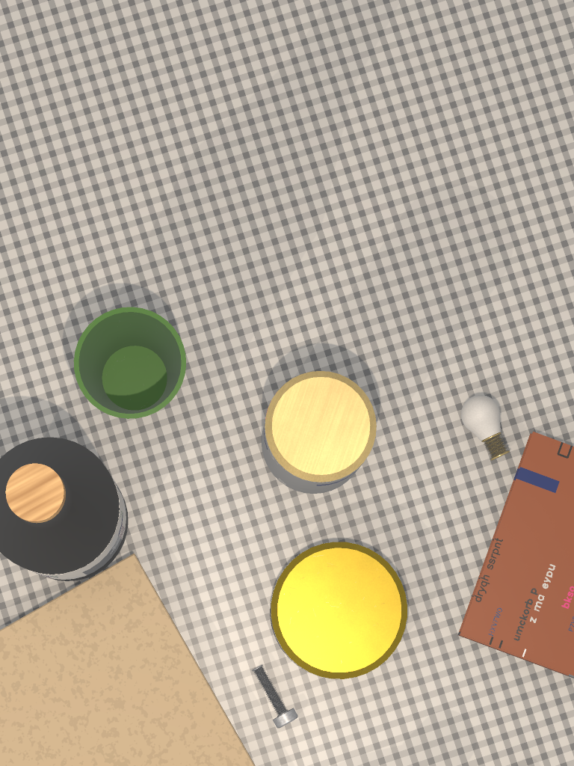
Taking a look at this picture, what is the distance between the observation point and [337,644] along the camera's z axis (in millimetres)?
1580

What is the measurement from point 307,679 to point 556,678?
15.7 cm

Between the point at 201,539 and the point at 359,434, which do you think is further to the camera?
the point at 201,539

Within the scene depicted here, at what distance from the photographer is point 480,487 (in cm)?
162.8

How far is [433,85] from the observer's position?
1.654 m

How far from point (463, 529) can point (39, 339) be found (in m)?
0.296

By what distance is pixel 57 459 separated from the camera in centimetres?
140.4

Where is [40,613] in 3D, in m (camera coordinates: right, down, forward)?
(-0.153, 0.143, 1.588)

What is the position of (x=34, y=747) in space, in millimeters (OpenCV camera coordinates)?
(-156, 225, 1579)

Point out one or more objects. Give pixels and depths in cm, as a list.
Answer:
- bolt (276, 700): 160.1 cm

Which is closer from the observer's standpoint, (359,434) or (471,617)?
(359,434)

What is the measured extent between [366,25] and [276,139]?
95 mm

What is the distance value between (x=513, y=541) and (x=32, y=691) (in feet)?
1.033

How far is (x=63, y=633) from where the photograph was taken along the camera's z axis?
1587 mm

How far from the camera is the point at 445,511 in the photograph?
162.6 centimetres

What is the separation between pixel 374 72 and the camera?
1.654 m

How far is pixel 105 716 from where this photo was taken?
5.192 feet
